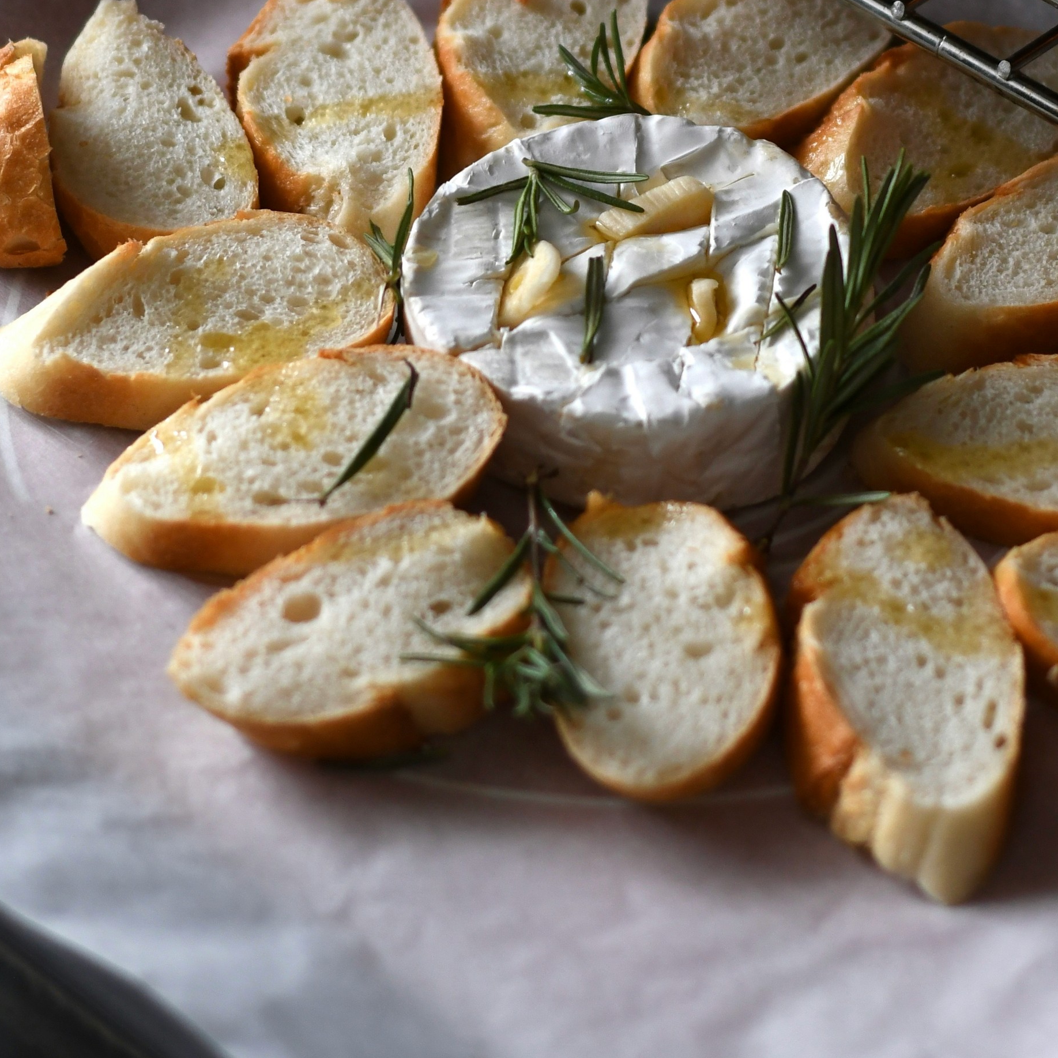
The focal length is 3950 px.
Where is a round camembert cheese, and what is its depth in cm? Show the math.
Position in the image: (654, 313)
Edges: (417, 223), (795, 370)
Size in the image = √((795 − 417)² + (370 − 223)²) = 406 px
Real size ≈ 10.1 cm
Distance = focal length × real size / size in the image = 3950 × 10.1 / 406 = 98.3 cm
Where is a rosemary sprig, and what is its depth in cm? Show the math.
Position in the image: (852, 325)
Edges: (767, 538), (904, 155)
Size in the image = √((904 − 767)² + (538 − 155)²) = 407 px
Real size ≈ 10.0 cm
Distance = focal length × real size / size in the image = 3950 × 10.0 / 407 = 97.1 cm
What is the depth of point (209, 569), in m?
0.95
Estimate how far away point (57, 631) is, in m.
0.94
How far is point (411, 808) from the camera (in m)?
0.91
